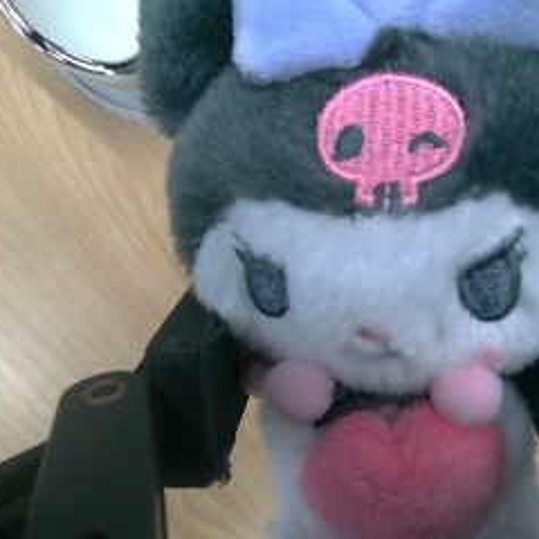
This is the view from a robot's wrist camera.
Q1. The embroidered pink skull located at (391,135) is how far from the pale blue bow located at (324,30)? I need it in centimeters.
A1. 1.5 centimeters

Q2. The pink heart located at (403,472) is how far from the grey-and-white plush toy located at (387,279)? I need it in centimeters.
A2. 2.8 centimeters

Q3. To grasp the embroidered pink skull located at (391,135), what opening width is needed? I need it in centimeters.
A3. 1.6 centimeters

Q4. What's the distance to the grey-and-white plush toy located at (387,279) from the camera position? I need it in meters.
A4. 0.067 meters

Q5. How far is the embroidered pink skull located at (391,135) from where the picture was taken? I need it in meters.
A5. 0.062 meters

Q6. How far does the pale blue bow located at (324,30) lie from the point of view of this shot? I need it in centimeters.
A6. 6.0 centimeters

